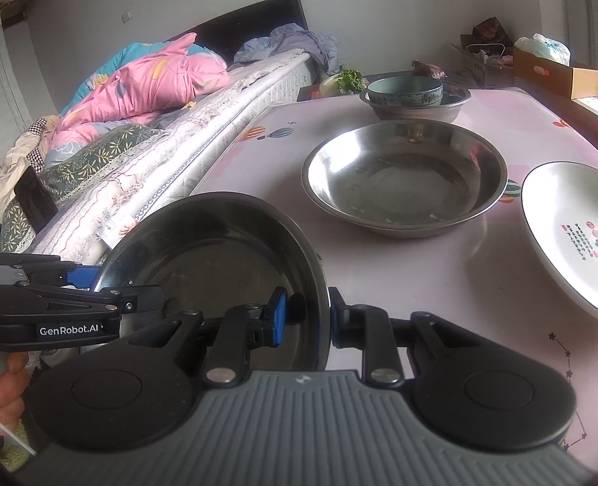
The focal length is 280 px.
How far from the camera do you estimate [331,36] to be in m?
1.42

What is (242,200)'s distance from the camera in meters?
0.16

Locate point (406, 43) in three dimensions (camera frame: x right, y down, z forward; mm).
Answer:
(684, -1231, 1465)

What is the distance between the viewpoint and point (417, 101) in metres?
0.32

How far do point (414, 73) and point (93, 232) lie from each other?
72.7 centimetres

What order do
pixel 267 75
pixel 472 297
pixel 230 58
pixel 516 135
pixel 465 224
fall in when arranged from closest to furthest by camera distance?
pixel 472 297 → pixel 465 224 → pixel 516 135 → pixel 267 75 → pixel 230 58

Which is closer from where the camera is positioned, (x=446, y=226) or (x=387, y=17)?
(x=446, y=226)

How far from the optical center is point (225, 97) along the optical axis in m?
0.67

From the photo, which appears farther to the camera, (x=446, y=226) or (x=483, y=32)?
(x=483, y=32)

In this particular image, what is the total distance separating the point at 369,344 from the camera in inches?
2.79

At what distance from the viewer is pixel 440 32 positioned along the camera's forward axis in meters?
1.34

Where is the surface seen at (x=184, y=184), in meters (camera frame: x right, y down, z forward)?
(-0.237, -0.090, 0.522)

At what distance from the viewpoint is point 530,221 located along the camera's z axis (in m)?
0.16

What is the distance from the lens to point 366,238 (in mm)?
229

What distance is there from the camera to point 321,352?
10.5cm

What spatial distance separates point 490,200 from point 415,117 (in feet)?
0.62

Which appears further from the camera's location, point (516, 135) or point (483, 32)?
point (483, 32)

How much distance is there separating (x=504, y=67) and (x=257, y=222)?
5.384 ft

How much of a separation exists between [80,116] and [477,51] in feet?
6.60

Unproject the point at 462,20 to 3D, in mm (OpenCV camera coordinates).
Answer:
(1043, -1366, 1217)

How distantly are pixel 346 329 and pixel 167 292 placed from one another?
140 mm

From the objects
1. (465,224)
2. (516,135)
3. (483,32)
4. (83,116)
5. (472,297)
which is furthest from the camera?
(483,32)

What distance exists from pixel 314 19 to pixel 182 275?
1960 mm
